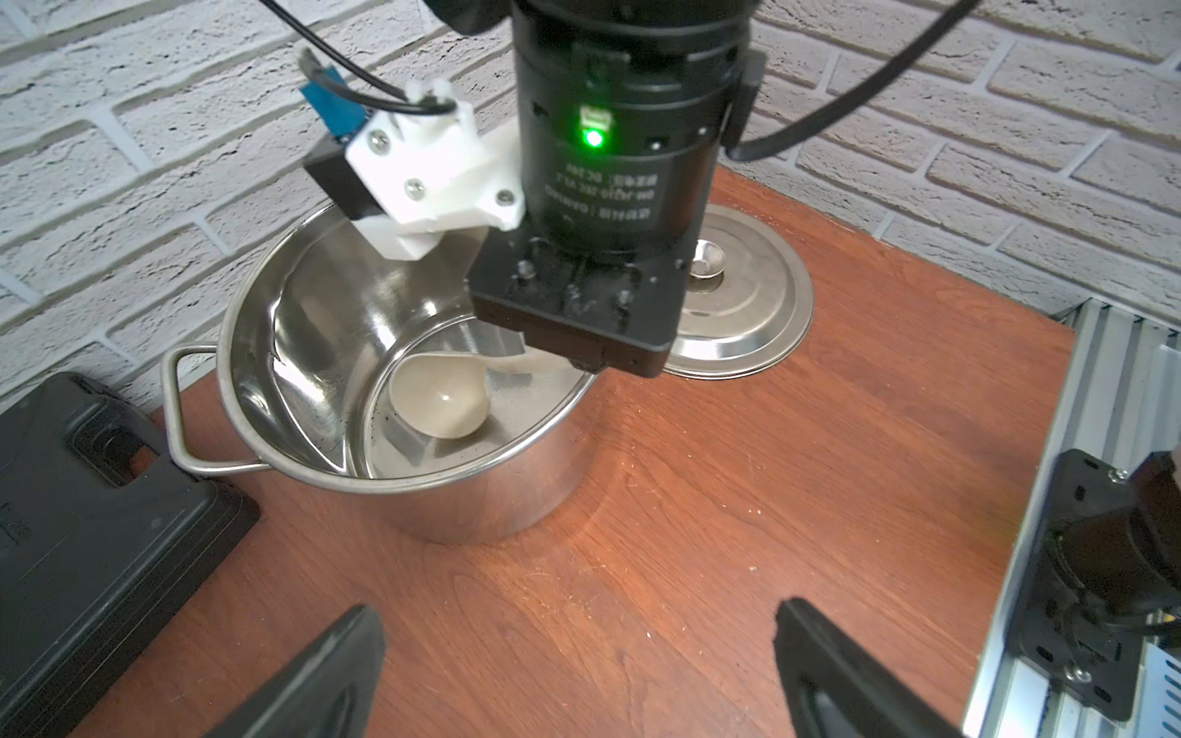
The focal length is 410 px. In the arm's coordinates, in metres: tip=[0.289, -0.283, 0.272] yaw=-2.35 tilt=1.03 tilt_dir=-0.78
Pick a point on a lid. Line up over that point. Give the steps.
Lid: at (755, 305)
Spot straight below the gripper: (584, 643)
Error right in the picture: about 0.191 m
Error up in the picture: about 0.297 m
Picture right, in the arm's axes = (cos(yaw), sin(yaw)) = (cos(-2.35), sin(-2.35)) = (-0.703, -0.711)
Picture up, in the arm's axes = (-sin(yaw), cos(yaw)) = (0.711, -0.703)
Move = error right * picture right + error up * picture up = 0.191 * (-0.703, -0.711) + 0.297 * (0.711, -0.703) = (0.077, -0.345) m
Goal = tip + move = (0.289, -0.283) + (0.077, -0.345) = (0.366, -0.628) m
Distance to move = sqrt(0.077^2 + (-0.345)^2) = 0.353 m
Lined up before moving (within 0.02 m)? 0.353 >= 0.02, so no
